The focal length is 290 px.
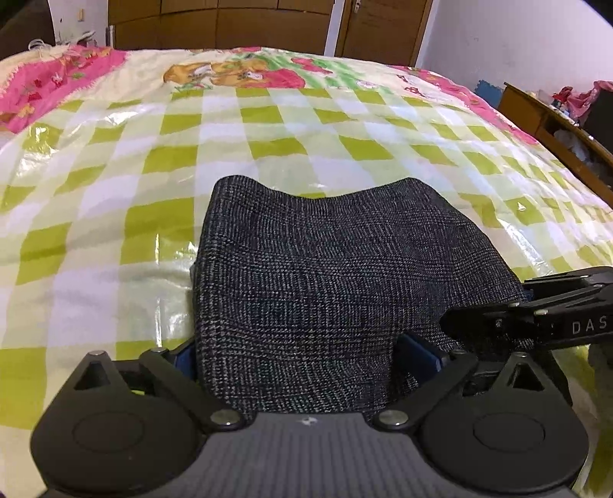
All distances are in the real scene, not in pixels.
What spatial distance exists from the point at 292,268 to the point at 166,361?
7.6cm

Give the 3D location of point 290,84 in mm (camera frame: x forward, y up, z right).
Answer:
(470, 353, -37)

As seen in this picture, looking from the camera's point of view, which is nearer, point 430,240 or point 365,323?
point 365,323

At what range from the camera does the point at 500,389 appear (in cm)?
6.0

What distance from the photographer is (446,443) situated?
0.046m

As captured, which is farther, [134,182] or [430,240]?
[134,182]

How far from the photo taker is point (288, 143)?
0.295 m

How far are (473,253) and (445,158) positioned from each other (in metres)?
0.237

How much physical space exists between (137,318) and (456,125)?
60.4cm

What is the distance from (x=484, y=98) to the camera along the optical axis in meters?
1.597

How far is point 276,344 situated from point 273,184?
0.158 metres

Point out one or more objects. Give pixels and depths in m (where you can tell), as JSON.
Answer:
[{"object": "brown wardrobe", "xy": [229, 23]}, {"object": "dark grey pants", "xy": [333, 283], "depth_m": 0.146}, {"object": "bed", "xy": [114, 245], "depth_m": 0.174}]

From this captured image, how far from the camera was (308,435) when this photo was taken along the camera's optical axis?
0.175 ft

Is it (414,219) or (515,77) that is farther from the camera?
(515,77)

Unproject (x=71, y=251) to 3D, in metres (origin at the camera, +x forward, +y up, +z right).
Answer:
(0.163, 0.012, -0.183)

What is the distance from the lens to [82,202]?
193 millimetres

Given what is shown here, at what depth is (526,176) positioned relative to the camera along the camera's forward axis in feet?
1.297

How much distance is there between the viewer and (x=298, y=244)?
0.504ft
